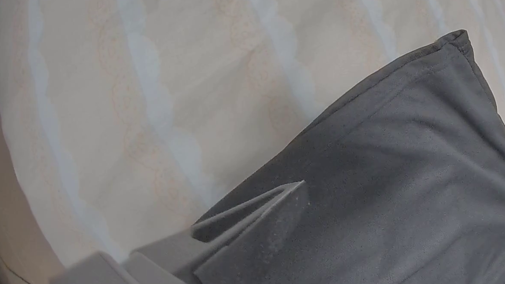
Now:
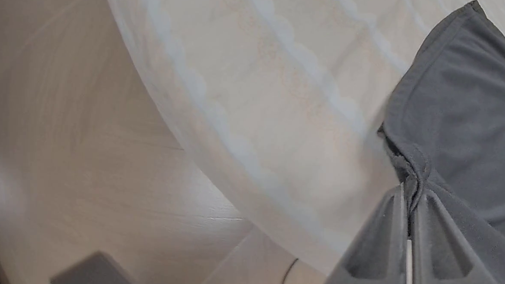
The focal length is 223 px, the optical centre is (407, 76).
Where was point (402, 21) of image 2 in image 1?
[254, 94]
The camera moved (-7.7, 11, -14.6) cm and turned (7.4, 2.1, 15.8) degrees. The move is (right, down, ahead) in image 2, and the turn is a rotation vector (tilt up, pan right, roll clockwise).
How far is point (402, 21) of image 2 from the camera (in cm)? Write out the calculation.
In image 1: (254, 94)
Lens distortion: too large to triangulate
Estimated depth ≈ 25.0 cm
